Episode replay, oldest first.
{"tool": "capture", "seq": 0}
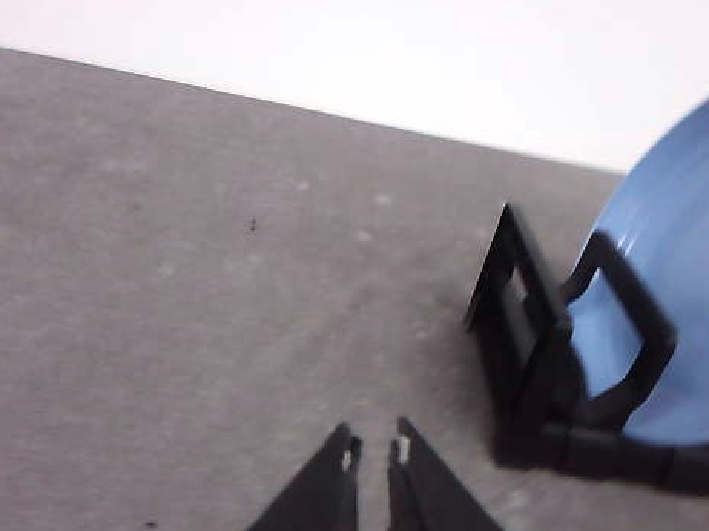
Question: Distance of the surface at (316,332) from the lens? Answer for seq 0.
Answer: The scene depth at the surface at (316,332) is 0.379 m.

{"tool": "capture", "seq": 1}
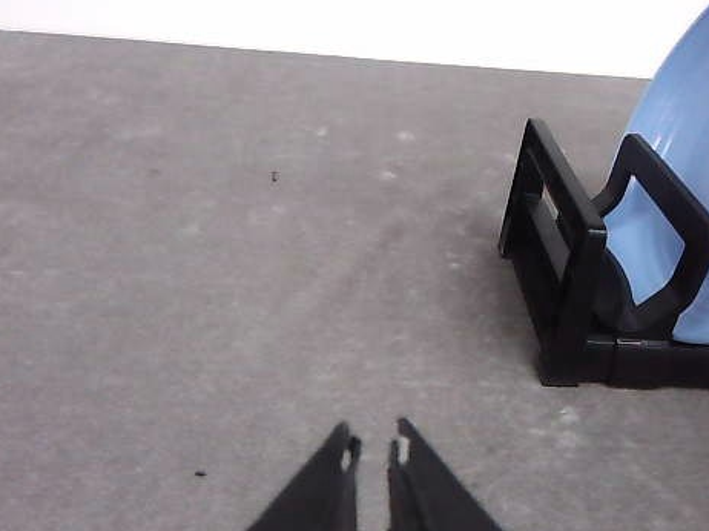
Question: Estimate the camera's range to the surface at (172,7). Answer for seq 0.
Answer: Measured from the camera, the surface at (172,7) is 0.683 m away.

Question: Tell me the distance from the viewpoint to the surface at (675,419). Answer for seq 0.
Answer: Along the camera's viewing axis, the surface at (675,419) is 0.313 m out.

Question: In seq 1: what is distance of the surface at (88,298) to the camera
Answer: The estimated depth of the surface at (88,298) from the camera is 0.340 m.

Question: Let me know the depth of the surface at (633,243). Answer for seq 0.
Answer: Measured from the camera, the surface at (633,243) is 0.407 m away.

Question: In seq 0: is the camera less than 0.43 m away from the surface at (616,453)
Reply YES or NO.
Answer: YES.

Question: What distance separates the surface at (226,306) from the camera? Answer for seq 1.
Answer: The estimated depth of the surface at (226,306) from the camera is 0.341 m.

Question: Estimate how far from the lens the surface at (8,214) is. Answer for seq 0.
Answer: Along the camera's viewing axis, the surface at (8,214) is 0.421 m out.

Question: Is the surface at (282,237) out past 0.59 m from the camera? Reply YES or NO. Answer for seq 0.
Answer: NO.

